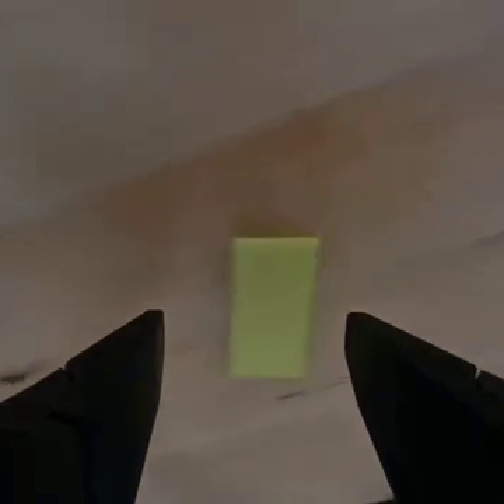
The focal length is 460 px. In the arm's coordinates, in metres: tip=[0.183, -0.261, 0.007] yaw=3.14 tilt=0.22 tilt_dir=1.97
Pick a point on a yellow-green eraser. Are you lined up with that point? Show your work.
Yellow-green eraser: pixel (275, 304)
Spot straight below the gripper: (252, 300)
Error right in the picture ≈ 0.006 m
Error up in the picture ≈ -0.001 m
Picture right, in the arm's axes = (cos(yaw), sin(yaw)) = (cos(3.14), sin(3.14)) = (-1.000, 0.002)
Picture up, in the arm's axes = (-sin(yaw), cos(yaw)) = (-0.002, -1.000)
Move = error right × picture right + error up × picture up = 0.006 × (-1.000, 0.002) + (-0.001) × (-0.002, -1.000) = (-0.006, 0.001) m
Goal = tip + move = (0.183, -0.261) + (-0.006, 0.001) = (0.177, -0.260) m
Length of the move = √((-0.006)² + 0.001²) = 0.006 m
Lined up (within 0.02 m)? 0.006 < 0.02, so yes
